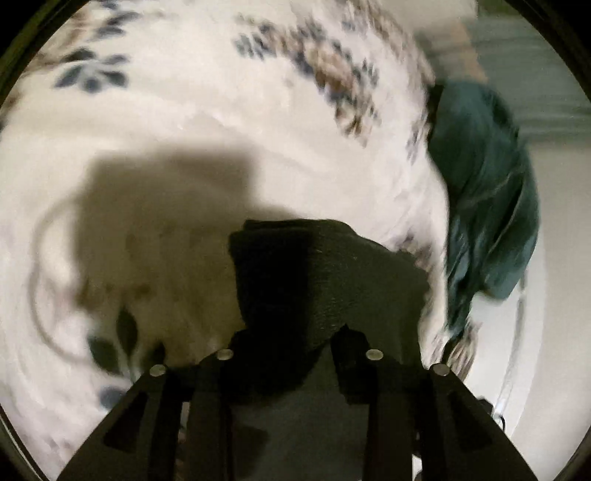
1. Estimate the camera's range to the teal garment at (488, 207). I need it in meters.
0.510 m.
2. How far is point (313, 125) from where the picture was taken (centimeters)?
19.5 cm.
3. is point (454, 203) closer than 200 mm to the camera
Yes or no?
No.
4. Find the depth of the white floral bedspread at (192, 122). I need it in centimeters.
11.8 cm.
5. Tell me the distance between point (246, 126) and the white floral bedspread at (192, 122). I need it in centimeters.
4.2 cm.
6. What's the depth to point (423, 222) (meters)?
0.397 m.
